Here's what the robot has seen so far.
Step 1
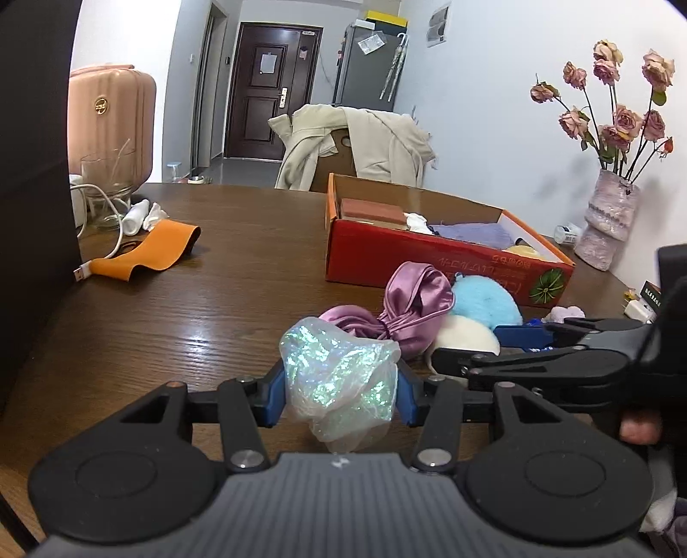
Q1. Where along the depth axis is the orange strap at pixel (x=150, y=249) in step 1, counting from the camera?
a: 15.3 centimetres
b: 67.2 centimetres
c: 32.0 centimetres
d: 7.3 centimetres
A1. c: 32.0 centimetres

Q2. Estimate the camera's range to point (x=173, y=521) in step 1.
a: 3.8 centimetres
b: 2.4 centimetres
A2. a: 3.8 centimetres

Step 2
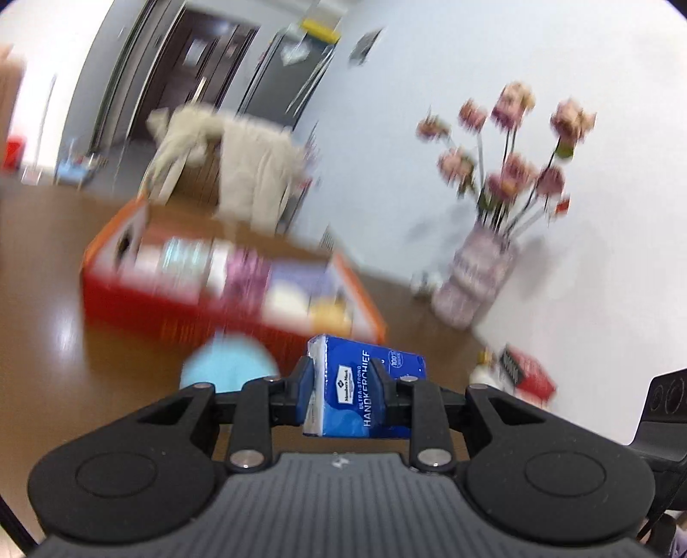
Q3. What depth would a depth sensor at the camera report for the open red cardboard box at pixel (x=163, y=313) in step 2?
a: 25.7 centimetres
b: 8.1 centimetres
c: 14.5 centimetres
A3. a: 25.7 centimetres

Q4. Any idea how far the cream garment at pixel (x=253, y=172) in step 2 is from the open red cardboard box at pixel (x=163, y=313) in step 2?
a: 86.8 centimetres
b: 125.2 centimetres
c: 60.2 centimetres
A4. a: 86.8 centimetres

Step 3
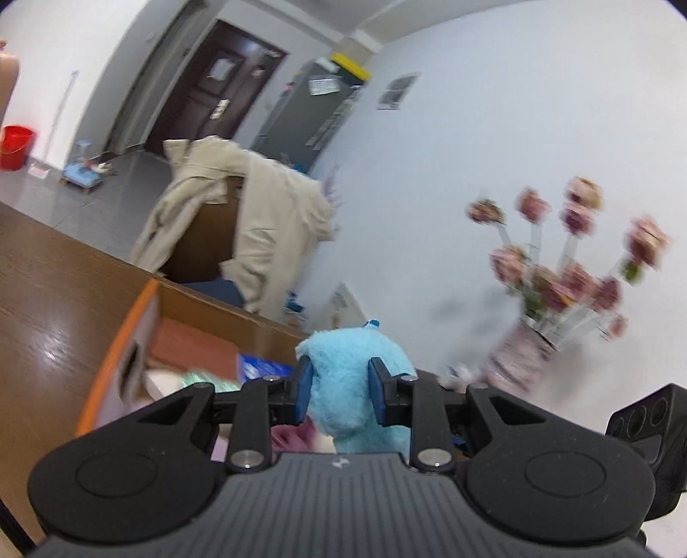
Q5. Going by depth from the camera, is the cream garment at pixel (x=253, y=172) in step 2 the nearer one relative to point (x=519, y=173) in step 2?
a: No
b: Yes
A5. a: No

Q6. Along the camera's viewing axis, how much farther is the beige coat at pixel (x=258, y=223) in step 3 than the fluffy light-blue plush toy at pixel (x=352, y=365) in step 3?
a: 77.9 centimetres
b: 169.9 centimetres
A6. a: 77.9 centimetres

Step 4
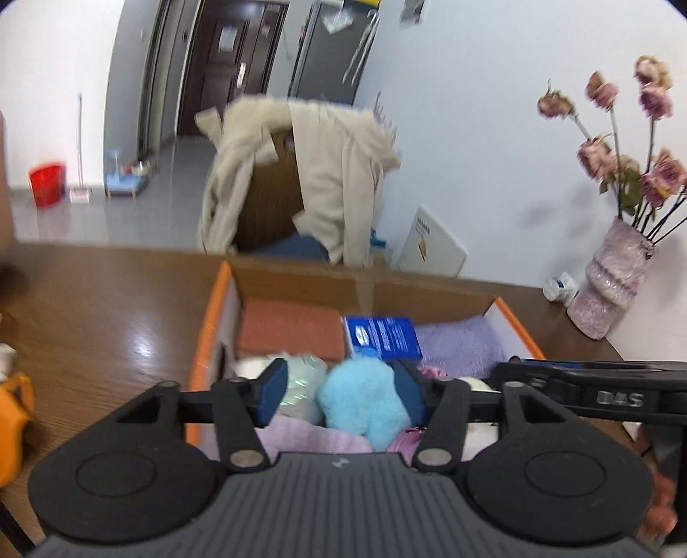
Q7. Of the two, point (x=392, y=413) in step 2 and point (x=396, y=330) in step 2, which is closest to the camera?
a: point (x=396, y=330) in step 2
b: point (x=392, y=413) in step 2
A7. b: point (x=392, y=413) in step 2

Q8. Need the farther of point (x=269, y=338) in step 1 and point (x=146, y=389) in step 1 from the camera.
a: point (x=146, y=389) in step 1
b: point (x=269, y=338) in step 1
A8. b: point (x=269, y=338) in step 1

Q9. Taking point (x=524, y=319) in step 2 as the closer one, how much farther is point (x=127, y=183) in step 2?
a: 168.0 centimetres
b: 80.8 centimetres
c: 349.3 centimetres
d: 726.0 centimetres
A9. a: 168.0 centimetres

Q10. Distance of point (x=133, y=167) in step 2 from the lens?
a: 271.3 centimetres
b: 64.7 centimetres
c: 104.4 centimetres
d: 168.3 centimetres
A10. a: 271.3 centimetres

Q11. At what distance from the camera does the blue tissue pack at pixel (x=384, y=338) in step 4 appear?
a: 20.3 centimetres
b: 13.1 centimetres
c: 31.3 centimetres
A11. c: 31.3 centimetres

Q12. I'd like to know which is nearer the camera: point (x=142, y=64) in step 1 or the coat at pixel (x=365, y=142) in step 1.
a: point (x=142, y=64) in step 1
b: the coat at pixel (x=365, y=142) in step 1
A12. b: the coat at pixel (x=365, y=142) in step 1

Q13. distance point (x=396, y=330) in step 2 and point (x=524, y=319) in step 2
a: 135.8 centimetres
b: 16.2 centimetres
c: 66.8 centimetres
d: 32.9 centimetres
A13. d: 32.9 centimetres

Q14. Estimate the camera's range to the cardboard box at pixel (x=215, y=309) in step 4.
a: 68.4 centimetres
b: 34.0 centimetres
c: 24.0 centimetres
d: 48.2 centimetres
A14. c: 24.0 centimetres

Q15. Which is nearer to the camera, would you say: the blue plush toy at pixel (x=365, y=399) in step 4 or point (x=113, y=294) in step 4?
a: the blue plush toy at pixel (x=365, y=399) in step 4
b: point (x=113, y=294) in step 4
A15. a: the blue plush toy at pixel (x=365, y=399) in step 4

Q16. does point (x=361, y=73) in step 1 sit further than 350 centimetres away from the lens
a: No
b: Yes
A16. a: No

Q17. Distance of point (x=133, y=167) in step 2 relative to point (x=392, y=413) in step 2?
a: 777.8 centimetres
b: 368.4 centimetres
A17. b: 368.4 centimetres

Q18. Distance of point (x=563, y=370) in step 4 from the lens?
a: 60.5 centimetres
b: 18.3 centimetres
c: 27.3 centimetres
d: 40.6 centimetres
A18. b: 18.3 centimetres

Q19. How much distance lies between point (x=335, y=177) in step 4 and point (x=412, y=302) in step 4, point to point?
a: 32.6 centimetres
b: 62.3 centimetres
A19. b: 62.3 centimetres

